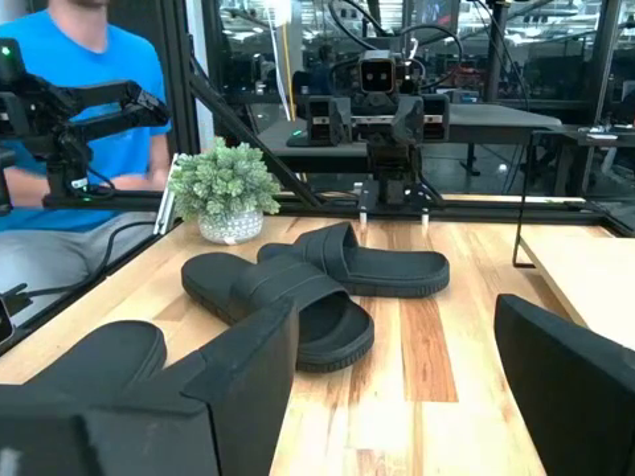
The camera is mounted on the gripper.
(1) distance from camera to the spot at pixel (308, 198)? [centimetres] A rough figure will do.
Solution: Around 77 centimetres.
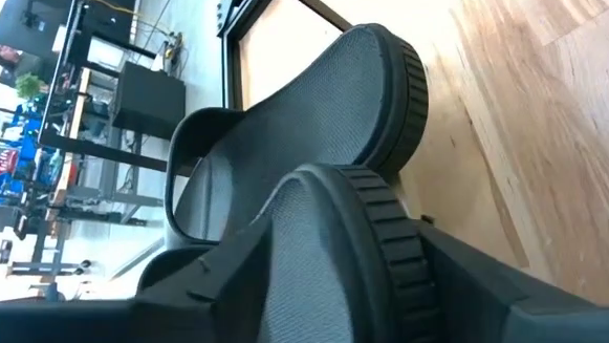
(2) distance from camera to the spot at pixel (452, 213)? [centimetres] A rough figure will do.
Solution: Around 19 centimetres.
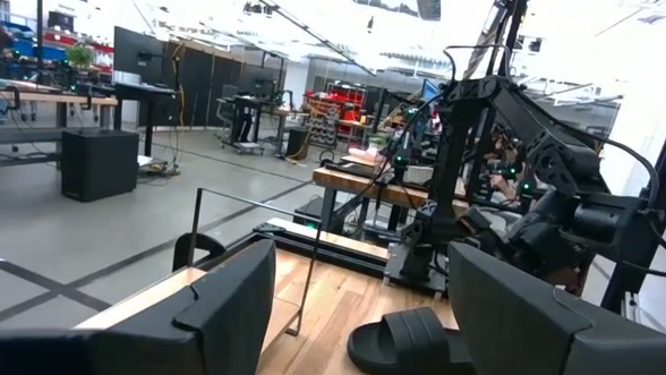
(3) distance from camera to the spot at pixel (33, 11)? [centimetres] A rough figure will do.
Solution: Around 358 centimetres.
